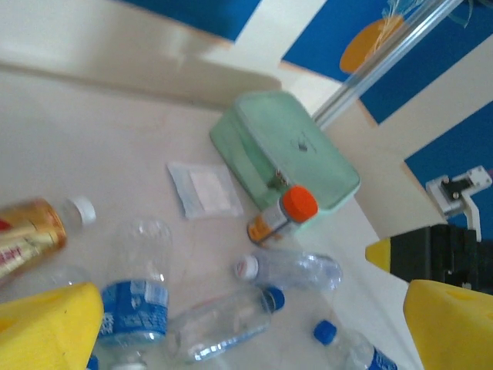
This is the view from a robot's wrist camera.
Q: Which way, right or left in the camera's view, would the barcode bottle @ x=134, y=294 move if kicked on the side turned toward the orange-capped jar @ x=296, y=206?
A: left
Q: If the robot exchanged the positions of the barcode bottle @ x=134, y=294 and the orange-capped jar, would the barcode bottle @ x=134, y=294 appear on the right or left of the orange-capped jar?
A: right
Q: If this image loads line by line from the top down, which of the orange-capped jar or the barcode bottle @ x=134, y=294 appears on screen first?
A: the orange-capped jar
